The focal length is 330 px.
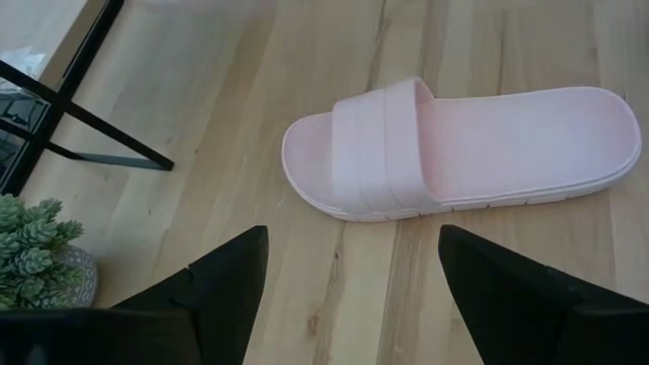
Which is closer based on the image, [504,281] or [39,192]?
[504,281]

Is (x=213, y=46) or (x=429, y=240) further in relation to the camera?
(x=213, y=46)

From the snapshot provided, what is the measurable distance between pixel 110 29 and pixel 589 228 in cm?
69.9

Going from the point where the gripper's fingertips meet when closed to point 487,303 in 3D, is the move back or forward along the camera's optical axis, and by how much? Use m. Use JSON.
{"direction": "back", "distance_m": 0.029}

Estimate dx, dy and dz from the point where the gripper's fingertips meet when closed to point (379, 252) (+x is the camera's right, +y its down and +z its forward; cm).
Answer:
(3.1, 3.3, 14.4)

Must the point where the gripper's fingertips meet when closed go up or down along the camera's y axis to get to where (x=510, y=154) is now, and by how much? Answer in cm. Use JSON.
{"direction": "up", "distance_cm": 4.1}

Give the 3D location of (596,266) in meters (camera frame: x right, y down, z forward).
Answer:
(0.170, 0.051, 0.205)

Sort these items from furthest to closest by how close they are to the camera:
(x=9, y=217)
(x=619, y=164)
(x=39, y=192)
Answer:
(x=39, y=192), (x=9, y=217), (x=619, y=164)

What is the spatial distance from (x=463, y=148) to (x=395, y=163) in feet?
0.187

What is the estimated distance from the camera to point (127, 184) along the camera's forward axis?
1.252 ft

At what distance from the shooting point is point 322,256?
10.58 inches

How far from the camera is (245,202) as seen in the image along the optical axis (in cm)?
31.6

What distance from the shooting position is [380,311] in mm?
237

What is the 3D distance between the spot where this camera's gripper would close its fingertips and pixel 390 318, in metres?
0.149

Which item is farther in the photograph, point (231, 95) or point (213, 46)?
point (213, 46)

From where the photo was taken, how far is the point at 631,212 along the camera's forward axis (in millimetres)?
210

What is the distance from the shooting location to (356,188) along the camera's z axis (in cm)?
23.7

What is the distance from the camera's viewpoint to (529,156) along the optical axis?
0.220 metres

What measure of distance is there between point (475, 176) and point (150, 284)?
30.5 centimetres

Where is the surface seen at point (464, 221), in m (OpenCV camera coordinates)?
(0.102, 0.026, 0.242)

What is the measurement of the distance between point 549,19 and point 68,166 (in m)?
0.571

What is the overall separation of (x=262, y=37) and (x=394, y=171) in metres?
0.284

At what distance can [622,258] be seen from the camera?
0.664ft

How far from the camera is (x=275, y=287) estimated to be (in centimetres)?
27.2

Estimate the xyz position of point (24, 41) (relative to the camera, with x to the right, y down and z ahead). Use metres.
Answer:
(-0.268, -0.128, 0.288)

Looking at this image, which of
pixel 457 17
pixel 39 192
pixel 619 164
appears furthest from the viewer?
pixel 39 192

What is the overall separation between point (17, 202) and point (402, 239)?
12.93 inches
